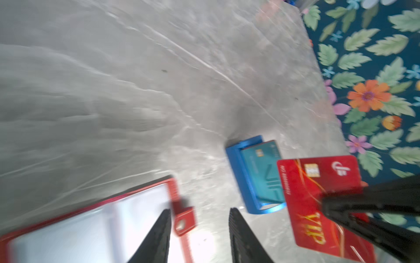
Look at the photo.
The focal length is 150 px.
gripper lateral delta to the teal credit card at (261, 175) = Right by 9.0 centimeters.
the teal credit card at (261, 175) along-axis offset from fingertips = 10.6 centimeters.
